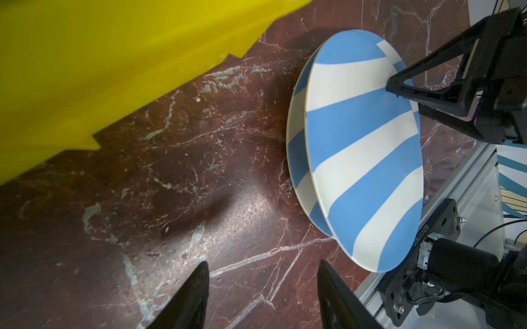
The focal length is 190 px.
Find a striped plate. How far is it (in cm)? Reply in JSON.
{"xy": [365, 158], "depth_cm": 17.7}
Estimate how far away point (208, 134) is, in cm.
13.6
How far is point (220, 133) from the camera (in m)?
0.139
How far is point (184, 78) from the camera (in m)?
0.123
